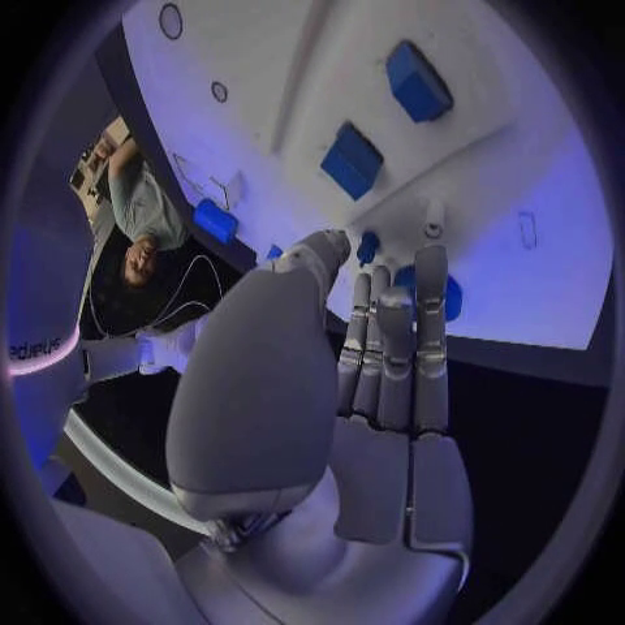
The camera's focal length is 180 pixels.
Input: Which is nearer in depth, point [235, 220] or point [261, 251]? Answer in a sentence.
Output: Pretty sure it's point [235, 220].
Input: Let me know the depth of point [365, 222]. Tell me briefly.
Output: About 11.5 centimetres.
Input: Which one is closer up, point [259, 162] or point [453, 186]? Answer in a sentence.
Output: It's point [453, 186].
Input: From point [259, 162], how far is point [261, 251]? Tell me briefly.
Output: roughly 17.2 centimetres
Input: Does point [330, 194] lie farther from the camera than point [232, 193]?
Output: no
Input: I want to know how far point [235, 220] is from point [453, 186]. Tell me briefly.
Output: Around 24.6 centimetres.
Input: So how far is point [365, 222] from point [330, 194]? Tell me briefly.
Output: Looks like 2.9 centimetres.
